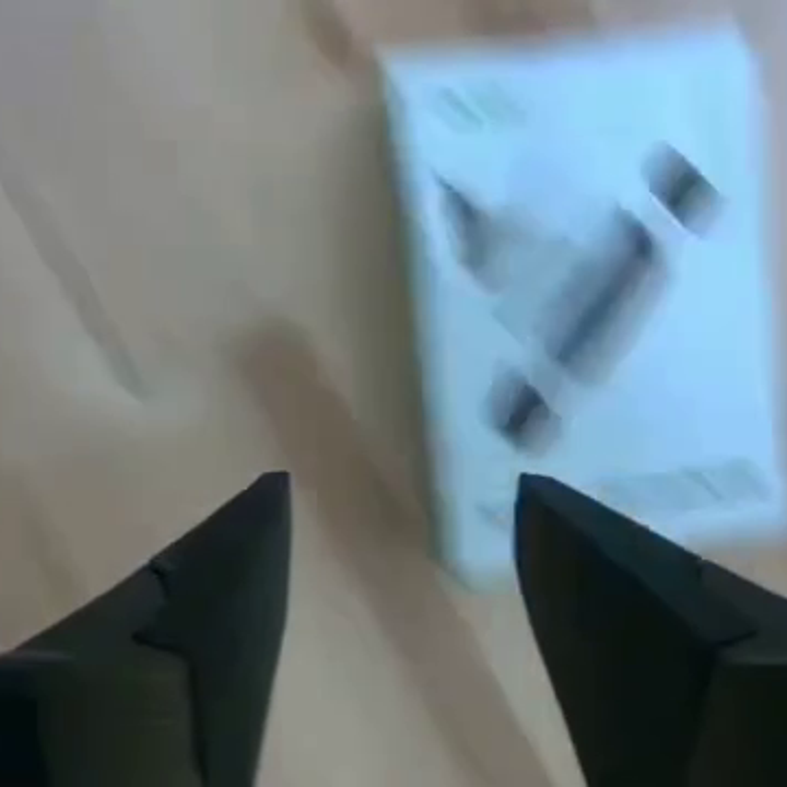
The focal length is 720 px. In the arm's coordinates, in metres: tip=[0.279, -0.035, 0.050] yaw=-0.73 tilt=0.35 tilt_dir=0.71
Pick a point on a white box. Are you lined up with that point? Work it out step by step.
White box: pixel (538, 123)
Spot straight below the gripper: (378, 464)
Offset right in the image ≈ 0.035 m
Offset up in the image ≈ 0.077 m
Image right, in the arm's axes = (cos(yaw), sin(yaw)) = (cos(-0.73), sin(-0.73)) = (0.745, -0.667)
Image up, in the arm's axes = (-sin(yaw), cos(yaw)) = (0.667, 0.745)
Move = offset right · image right + offset up · image up = 0.035 · (0.745, -0.667) + 0.077 · (0.667, 0.745) = (0.077, 0.034) m
Goal = tip + move = (0.279, -0.035) + (0.077, 0.034) = (0.356, -0.001) m
Length of the move = √(0.077² + 0.034²) = 0.084 m
Lined up (within 0.02 m)? 0.084 ≥ 0.02, so no
